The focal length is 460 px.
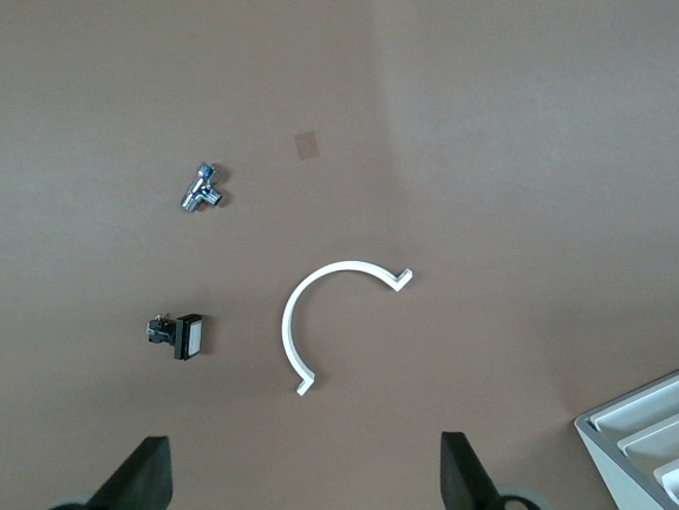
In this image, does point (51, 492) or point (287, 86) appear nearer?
point (287, 86)

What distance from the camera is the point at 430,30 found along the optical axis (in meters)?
0.519

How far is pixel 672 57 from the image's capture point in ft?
1.687

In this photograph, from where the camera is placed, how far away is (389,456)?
1.860 ft

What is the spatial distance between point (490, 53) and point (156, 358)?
53.5cm

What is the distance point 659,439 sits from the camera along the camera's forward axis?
0.468 metres

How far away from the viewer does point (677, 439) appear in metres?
0.464

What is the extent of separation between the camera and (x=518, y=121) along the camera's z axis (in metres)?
0.525

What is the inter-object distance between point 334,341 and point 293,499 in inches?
8.56

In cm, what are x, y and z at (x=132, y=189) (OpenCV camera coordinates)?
(-24.7, -7.8, 54.5)

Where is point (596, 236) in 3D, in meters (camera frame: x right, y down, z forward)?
(0.301, -0.021, 0.535)

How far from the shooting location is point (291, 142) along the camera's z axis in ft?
1.755

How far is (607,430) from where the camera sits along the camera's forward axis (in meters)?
0.528

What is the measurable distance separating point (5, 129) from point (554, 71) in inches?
25.29

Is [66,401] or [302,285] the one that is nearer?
[302,285]

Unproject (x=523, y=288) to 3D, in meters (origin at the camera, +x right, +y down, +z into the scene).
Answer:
(0.219, 0.040, 0.543)

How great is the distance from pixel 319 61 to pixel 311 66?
1.1 centimetres

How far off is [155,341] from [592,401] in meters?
0.538

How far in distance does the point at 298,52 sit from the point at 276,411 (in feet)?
1.407

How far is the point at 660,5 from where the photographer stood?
51.0 centimetres

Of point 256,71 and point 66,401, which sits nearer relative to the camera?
point 256,71
